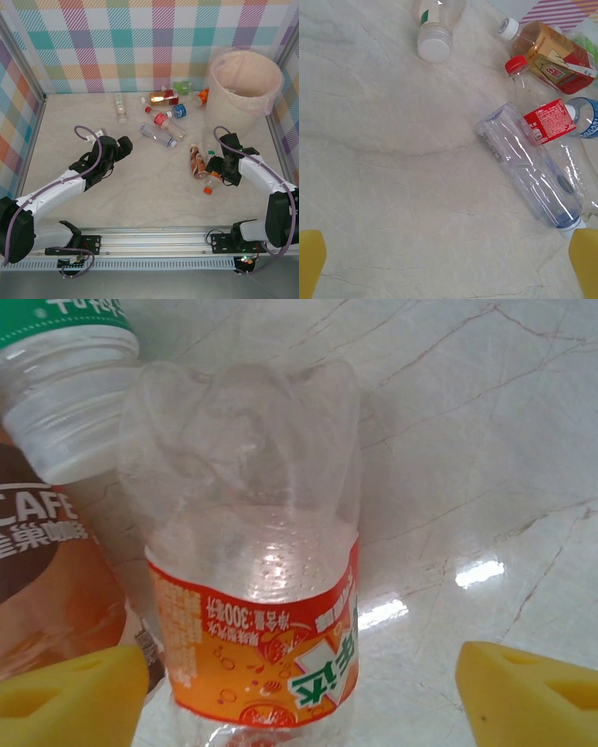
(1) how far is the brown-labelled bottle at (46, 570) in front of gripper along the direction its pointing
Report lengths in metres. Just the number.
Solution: 0.016
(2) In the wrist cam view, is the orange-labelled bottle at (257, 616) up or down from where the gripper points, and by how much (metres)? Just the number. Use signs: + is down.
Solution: -0.020
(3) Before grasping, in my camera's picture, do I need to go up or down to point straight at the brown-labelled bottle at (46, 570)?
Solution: up
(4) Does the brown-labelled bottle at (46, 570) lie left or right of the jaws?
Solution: left
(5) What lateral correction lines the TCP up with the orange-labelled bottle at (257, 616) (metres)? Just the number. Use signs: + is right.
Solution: -0.009
